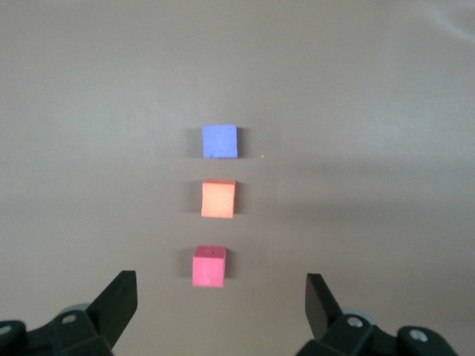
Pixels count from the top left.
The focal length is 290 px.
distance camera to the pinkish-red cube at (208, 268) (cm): 55.2
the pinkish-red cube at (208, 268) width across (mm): 63
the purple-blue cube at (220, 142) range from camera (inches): 20.5
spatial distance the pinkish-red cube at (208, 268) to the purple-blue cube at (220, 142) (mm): 241
